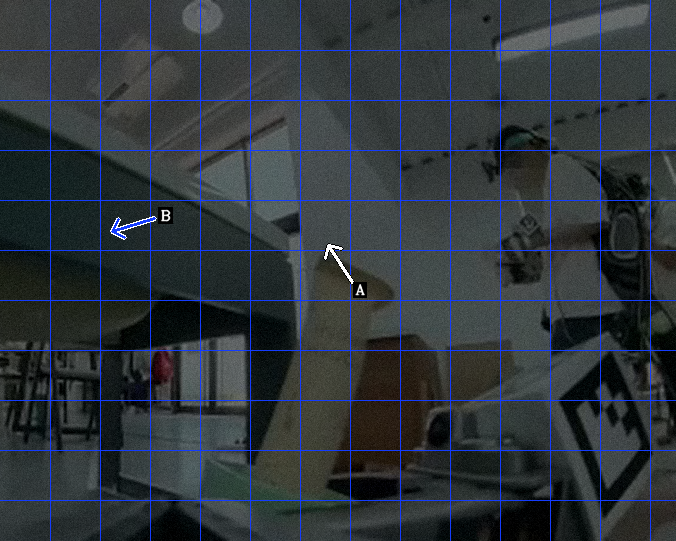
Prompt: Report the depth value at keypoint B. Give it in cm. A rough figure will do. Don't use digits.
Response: twenty centimetres

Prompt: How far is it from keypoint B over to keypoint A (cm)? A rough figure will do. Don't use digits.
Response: four hundred twenty-eight centimetres

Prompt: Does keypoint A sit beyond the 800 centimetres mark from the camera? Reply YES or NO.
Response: NO

